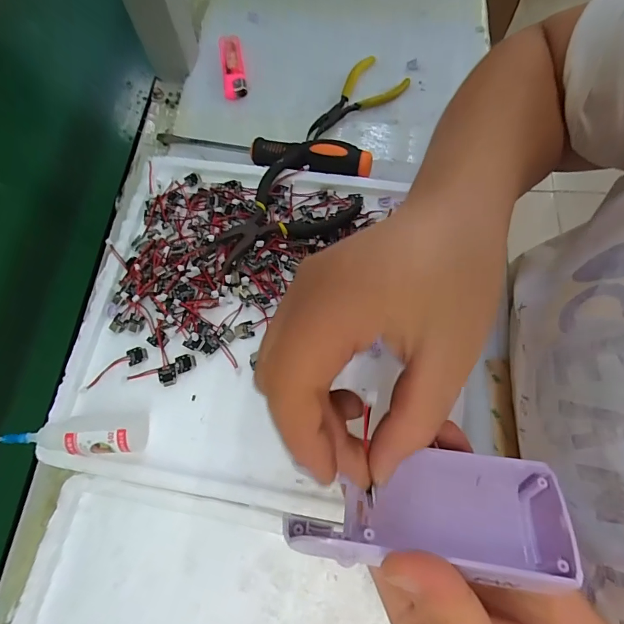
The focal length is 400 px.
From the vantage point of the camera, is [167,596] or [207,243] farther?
[207,243]

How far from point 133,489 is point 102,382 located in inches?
3.10

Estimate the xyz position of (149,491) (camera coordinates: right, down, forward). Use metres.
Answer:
(-0.103, 0.114, 0.252)

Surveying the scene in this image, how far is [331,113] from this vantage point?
14.55 inches

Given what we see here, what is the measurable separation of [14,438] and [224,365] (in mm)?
141

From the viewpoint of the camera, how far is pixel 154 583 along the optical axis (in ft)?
0.793

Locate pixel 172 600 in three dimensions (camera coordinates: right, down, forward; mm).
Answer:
(-83, 171, 238)

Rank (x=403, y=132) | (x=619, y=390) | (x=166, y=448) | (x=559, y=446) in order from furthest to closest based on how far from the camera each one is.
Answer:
1. (x=403, y=132)
2. (x=166, y=448)
3. (x=559, y=446)
4. (x=619, y=390)

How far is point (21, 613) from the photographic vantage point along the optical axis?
0.232m

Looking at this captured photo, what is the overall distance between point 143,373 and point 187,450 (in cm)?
6.4

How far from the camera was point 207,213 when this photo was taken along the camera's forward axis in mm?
326

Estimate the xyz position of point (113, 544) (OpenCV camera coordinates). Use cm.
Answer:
(-12.3, 14.5, 24.8)

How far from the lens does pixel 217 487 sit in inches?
10.01

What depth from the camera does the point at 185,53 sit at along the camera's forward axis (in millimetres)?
386

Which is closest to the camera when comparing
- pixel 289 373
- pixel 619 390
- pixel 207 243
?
pixel 289 373

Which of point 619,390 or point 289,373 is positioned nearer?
point 289,373

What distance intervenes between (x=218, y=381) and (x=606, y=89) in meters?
0.290

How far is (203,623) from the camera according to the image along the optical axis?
0.233 m

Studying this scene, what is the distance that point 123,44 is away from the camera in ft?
1.414

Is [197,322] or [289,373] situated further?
[197,322]

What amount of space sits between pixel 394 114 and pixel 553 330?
10.51 inches

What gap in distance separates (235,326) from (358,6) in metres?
0.411

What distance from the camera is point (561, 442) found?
19.4 cm
